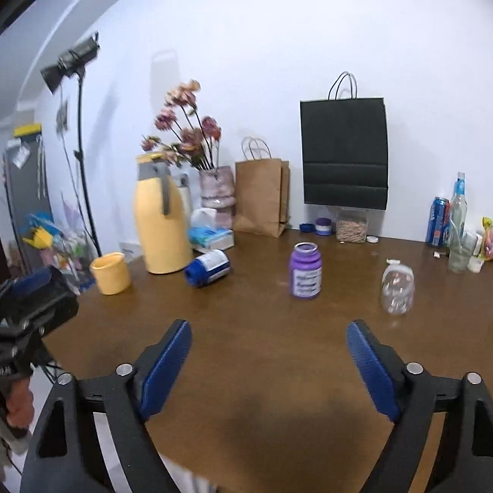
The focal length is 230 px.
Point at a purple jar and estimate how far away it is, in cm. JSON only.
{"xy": [305, 259], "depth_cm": 42.2}
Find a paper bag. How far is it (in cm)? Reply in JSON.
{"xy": [261, 180], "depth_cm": 76.5}
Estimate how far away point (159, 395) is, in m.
0.07
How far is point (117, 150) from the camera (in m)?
1.04
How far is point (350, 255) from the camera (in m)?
0.63
